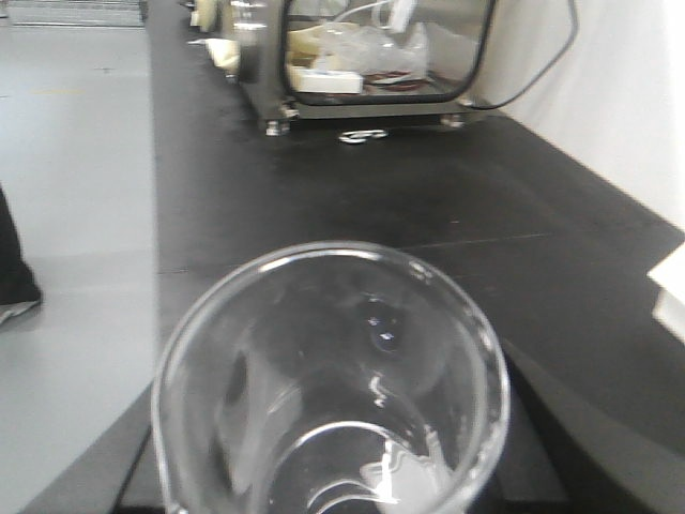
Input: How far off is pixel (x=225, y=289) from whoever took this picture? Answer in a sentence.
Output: I'd say 4.3 in.
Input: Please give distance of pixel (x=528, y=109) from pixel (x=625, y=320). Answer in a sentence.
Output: That's roughly 24.0 in.
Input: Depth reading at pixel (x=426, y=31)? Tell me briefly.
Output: Close to 42.6 in.
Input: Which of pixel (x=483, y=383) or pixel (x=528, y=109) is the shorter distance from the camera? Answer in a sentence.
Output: Pixel (x=483, y=383) is closer.
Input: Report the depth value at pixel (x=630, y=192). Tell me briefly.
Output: 36.2 in.
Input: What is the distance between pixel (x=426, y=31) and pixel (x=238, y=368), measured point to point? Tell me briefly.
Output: Approximately 42.9 in.
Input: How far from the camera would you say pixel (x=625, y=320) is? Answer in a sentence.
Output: It's 25.6 in away.
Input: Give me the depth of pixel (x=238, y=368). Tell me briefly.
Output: 4.2 in.
